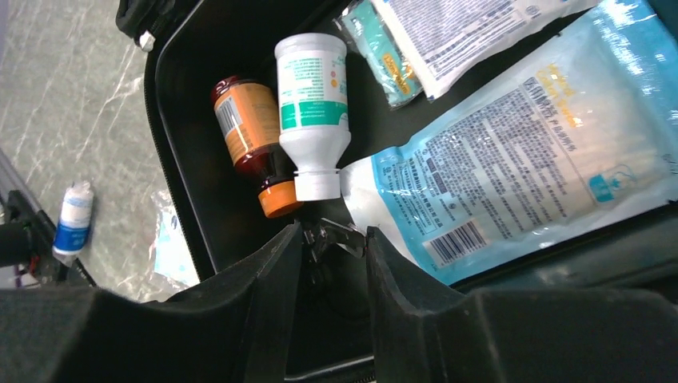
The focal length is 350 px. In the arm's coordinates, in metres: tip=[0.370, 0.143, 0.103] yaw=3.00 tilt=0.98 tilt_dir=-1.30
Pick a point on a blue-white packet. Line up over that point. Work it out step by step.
Blue-white packet: pixel (542, 161)
Spot straight below the gripper: (394, 220)
Offset right in the picture ~ 0.077 m
Offset up in the picture ~ 0.032 m
Picture right, in the arm's axes = (cos(yaw), sin(yaw)) = (cos(3.00), sin(3.00)) = (-0.990, 0.141)
Picture up, in the arm's axes = (-sin(yaw), cos(yaw)) = (-0.141, -0.990)
Move = offset right * picture right + offset up * picture up = 0.077 * (-0.990, 0.141) + 0.032 * (-0.141, -0.990) = (-0.081, -0.021) m
Goal = tip + move = (0.370, 0.143) + (-0.081, -0.021) = (0.289, 0.122) m
Length of the move = sqrt((-0.081)**2 + (-0.021)**2) = 0.084 m
Lined up before the move (within 0.02 m)? 0.084 >= 0.02, so no
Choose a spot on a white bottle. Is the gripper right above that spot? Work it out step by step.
White bottle: pixel (309, 52)
Spot straight below the gripper: (394, 220)
Offset right in the picture ~ -0.041 m
Offset up in the picture ~ 0.099 m
Picture right, in the arm's axes = (cos(yaw), sin(yaw)) = (cos(3.00), sin(3.00)) = (-0.990, 0.141)
Picture up, in the arm's axes = (-sin(yaw), cos(yaw)) = (-0.141, -0.990)
Move = offset right * picture right + offset up * picture up = -0.041 * (-0.990, 0.141) + 0.099 * (-0.141, -0.990) = (0.027, -0.104) m
Goal = tip + move = (0.370, 0.143) + (0.027, -0.104) = (0.397, 0.039) m
Length of the move = sqrt(0.027**2 + (-0.104)**2) = 0.107 m
Lined up (within 0.02 m)? 0.107 >= 0.02, so no
